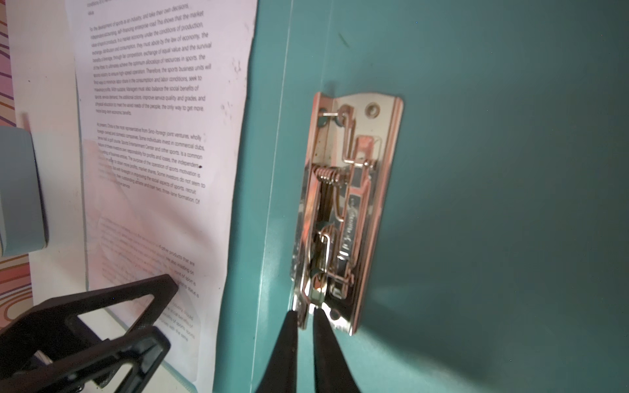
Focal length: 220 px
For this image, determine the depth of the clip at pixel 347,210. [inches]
Judging by eye, the clip at pixel 347,210 is 3.8 inches from the camera.
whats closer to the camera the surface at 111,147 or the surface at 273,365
Looking at the surface at 111,147 and the surface at 273,365, the camera sits closer to the surface at 273,365.
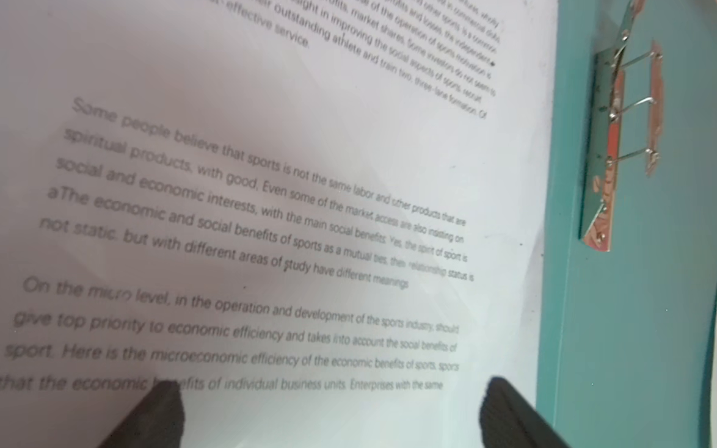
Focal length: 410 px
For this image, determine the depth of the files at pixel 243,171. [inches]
Judging by eye, the files at pixel 243,171 are 4.4 inches from the camera.
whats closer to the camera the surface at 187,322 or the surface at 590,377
Looking at the surface at 187,322 and the surface at 590,377, the camera sits closer to the surface at 187,322.
